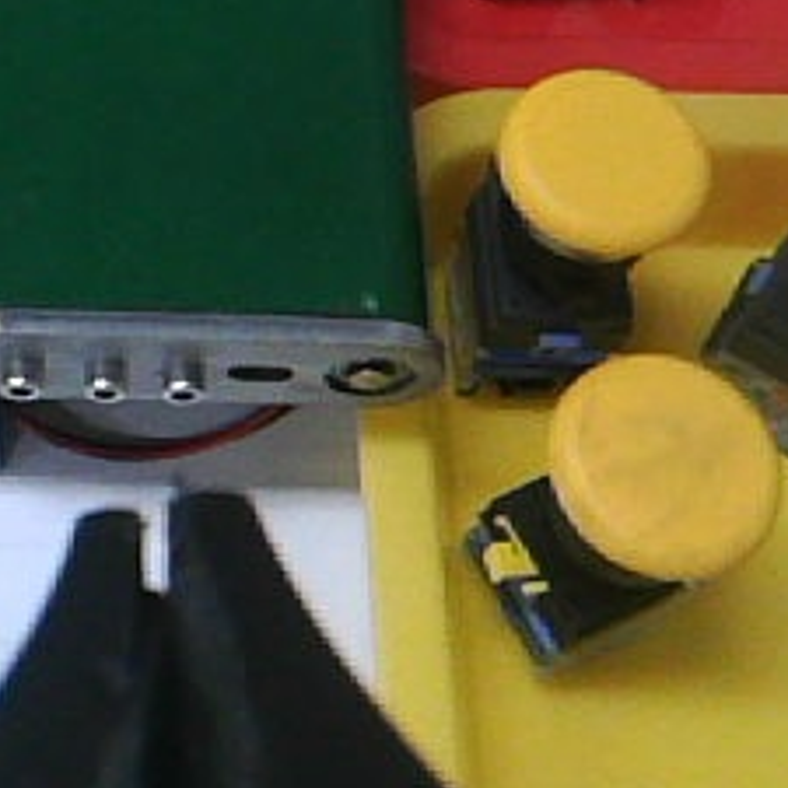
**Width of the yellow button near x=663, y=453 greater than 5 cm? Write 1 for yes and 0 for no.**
0

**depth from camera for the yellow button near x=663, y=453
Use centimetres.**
Approximately 28.2 cm.

